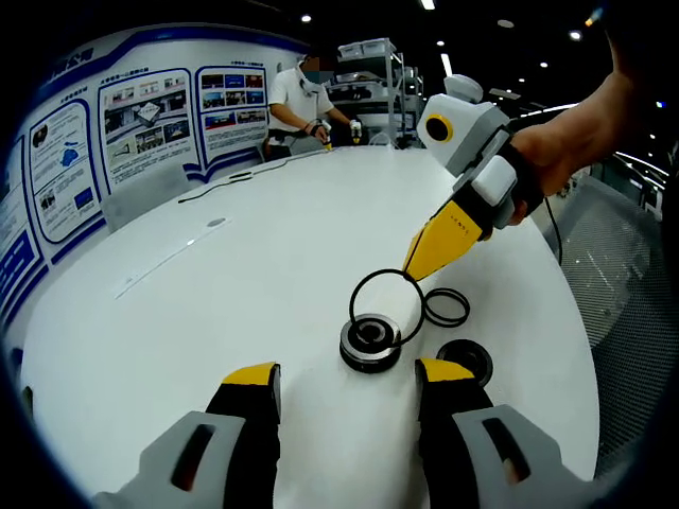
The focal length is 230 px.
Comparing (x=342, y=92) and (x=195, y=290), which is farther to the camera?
(x=342, y=92)

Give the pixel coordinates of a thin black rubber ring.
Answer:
(353, 296)

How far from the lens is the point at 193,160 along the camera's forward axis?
1688 millimetres

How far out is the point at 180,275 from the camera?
0.252 meters

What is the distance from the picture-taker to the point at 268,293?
0.717ft

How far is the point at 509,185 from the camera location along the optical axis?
0.350 ft

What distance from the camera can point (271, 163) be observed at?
106.7cm

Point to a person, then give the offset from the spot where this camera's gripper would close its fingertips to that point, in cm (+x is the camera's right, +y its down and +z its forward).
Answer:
(300, 100), offset (-29.4, -113.0, 108.8)

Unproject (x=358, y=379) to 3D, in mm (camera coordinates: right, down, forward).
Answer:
(9, 81, 138)

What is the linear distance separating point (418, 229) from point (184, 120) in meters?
2.304

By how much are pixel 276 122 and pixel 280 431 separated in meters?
1.568

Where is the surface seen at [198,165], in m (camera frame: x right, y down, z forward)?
(-1.460, -0.950, 1.767)

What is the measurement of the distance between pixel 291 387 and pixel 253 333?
63 millimetres

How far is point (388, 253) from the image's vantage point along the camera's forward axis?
0.266 m

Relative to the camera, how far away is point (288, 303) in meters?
0.205

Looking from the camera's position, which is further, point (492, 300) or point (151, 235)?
point (151, 235)

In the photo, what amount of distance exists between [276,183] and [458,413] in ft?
2.256

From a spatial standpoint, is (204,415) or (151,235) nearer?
(204,415)

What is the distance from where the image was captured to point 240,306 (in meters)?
0.202
